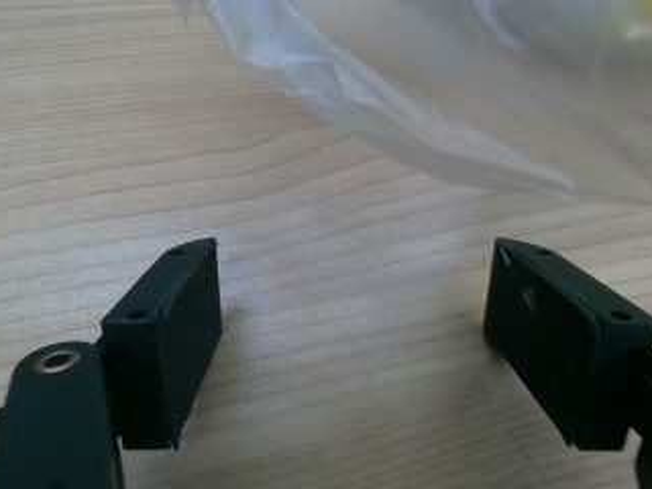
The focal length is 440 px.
Q1. which is nearer, pixel 117,31 or pixel 9,139
1) pixel 117,31
2) pixel 9,139
A1. 2)

Q2. Is it pixel 428,453 or pixel 13,206 that's closer to the camera?
1) pixel 428,453
2) pixel 13,206
A2. 1)

Q3. depth of pixel 530,280
1) 165 mm
2) 360 mm
3) 75 mm
4) 787 mm
A3. 3)

Q4. At what distance from the camera does pixel 278,243 appear?
1) 119 mm
2) 249 mm
3) 57 mm
4) 27 mm
A4. 1)

Q5. Tell me the distance from the camera to pixel 51,127.
1) 263 mm
2) 137 mm
3) 72 mm
4) 38 mm
A5. 2)

Q6. what is distance between pixel 530,280 and pixel 9,139
1) 86 mm
2) 151 mm
3) 49 mm
A6. 2)

